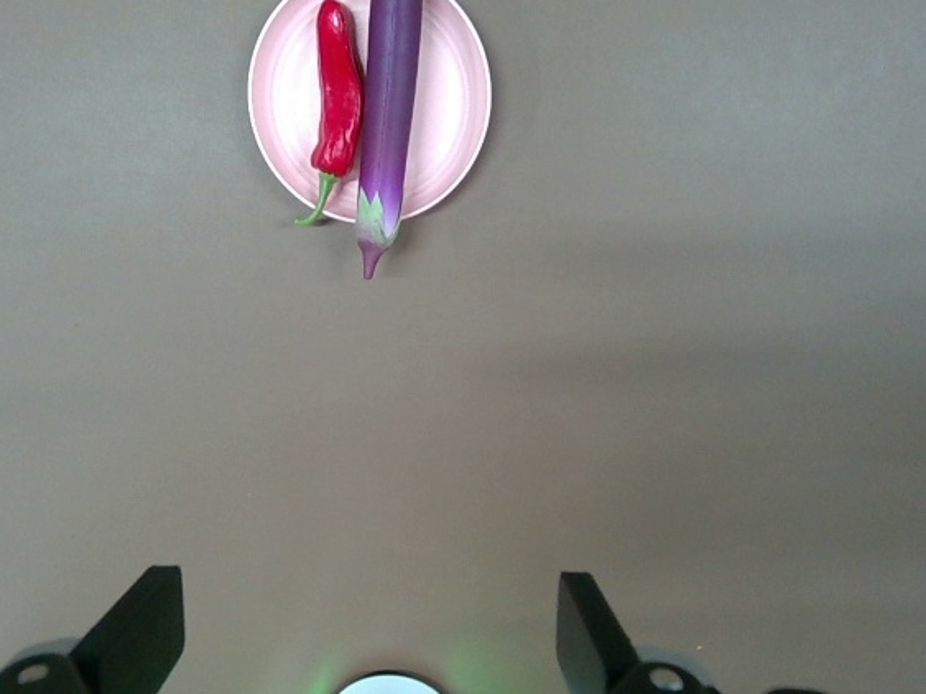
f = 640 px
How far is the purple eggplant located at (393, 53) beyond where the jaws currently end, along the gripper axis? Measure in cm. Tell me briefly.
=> Roughly 33.8 centimetres ahead of the tips.
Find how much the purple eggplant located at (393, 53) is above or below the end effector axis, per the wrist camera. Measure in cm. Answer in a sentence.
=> Offset is 27.1 centimetres up.
